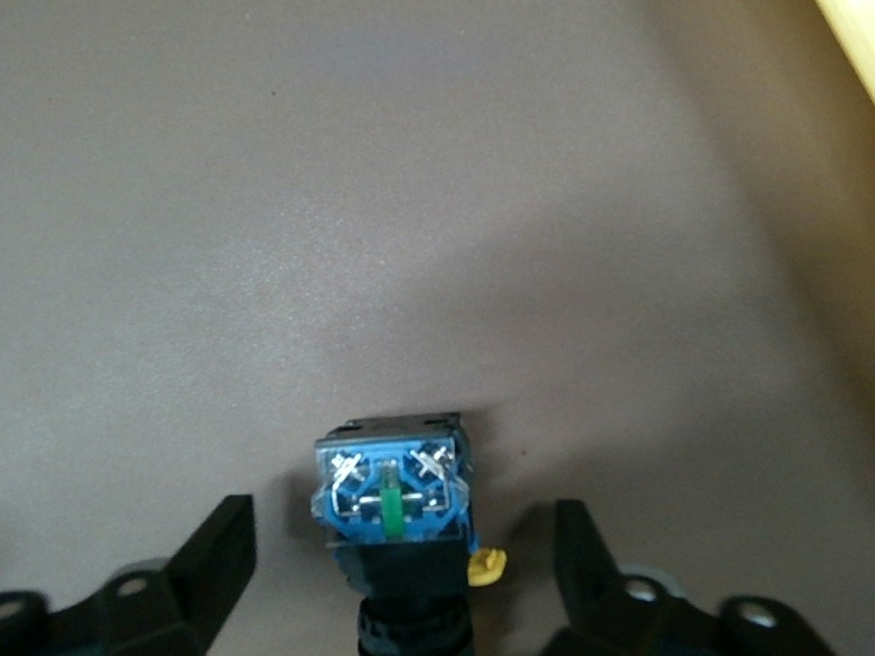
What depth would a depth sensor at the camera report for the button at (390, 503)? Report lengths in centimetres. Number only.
13.0
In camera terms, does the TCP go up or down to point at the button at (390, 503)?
up
